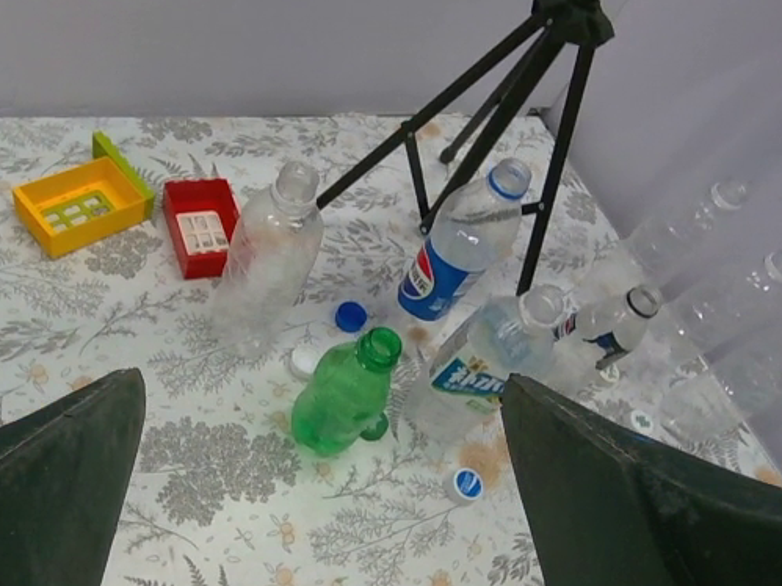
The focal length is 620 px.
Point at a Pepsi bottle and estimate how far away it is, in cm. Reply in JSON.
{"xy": [467, 238], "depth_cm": 48.0}
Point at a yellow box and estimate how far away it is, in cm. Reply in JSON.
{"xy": [80, 204], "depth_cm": 59.5}
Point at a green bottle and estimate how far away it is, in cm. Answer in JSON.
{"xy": [345, 394], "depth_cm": 44.3}
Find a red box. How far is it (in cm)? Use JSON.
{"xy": [202, 224], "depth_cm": 62.6}
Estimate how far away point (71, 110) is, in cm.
66.1
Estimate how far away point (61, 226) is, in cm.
57.5
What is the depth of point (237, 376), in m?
0.55
